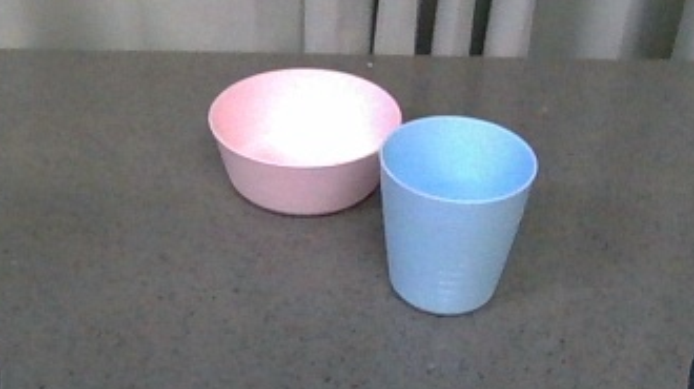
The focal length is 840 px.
Horizontally, the cup seen at (461, 175) is offset from the gripper to the right.
To be level with the cup seen at (461, 175), the gripper must still advance 32 cm.
